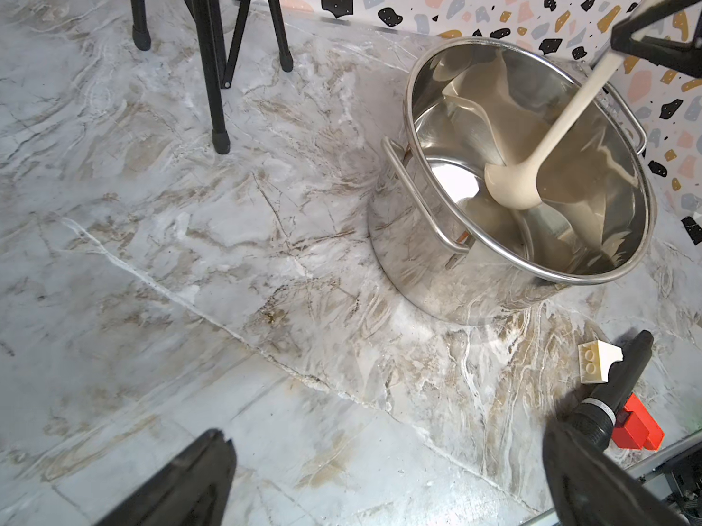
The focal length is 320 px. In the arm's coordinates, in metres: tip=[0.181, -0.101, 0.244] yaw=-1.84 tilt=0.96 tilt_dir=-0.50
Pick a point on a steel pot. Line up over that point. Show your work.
Steel pot: at (471, 257)
Spot straight below the gripper: (308, 433)
Offset right in the image ≈ 0.099 m
Offset up in the image ≈ 0.118 m
Image right, in the arm's axes = (cos(yaw), sin(yaw)) = (cos(-1.84), sin(-1.84)) = (-0.266, -0.964)
Image up, in the arm's axes = (-sin(yaw), cos(yaw)) = (0.964, -0.266)
Move = offset right × image right + offset up × image up = 0.099 × (-0.266, -0.964) + 0.118 × (0.964, -0.266) = (0.087, -0.127) m
Target = tip + move = (0.181, -0.101) + (0.087, -0.127) = (0.268, -0.228) m
Length of the move = √(0.087² + (-0.127)²) = 0.154 m
Lined up already (within 0.02 m)? 0.154 ≥ 0.02, so no
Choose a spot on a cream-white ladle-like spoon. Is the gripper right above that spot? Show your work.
Cream-white ladle-like spoon: at (509, 180)
Spot straight below the gripper: (308, 433)
Offset right in the image ≈ 0.222 m
Offset up in the image ≈ 0.278 m
Image right, in the arm's axes = (cos(yaw), sin(yaw)) = (cos(-1.84), sin(-1.84)) = (-0.266, -0.964)
Image up, in the arm's axes = (-sin(yaw), cos(yaw)) = (0.964, -0.266)
Move = offset right × image right + offset up × image up = 0.222 × (-0.266, -0.964) + 0.278 × (0.964, -0.266) = (0.209, -0.288) m
Target = tip + move = (0.181, -0.101) + (0.209, -0.288) = (0.390, -0.389) m
Length of the move = √(0.209² + (-0.288)²) = 0.356 m
Lined up (within 0.02 m)? 0.356 ≥ 0.02, so no
